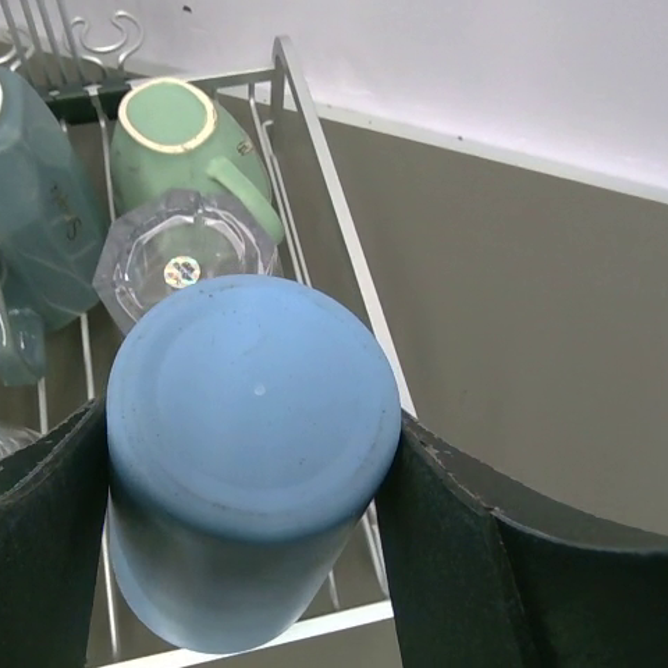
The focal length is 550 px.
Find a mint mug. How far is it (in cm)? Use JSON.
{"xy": [188, 155], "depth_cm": 24.8}
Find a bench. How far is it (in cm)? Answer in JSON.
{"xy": [539, 308], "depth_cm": 34.6}
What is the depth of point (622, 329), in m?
0.343
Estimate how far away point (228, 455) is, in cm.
10.2
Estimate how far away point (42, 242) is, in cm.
22.7
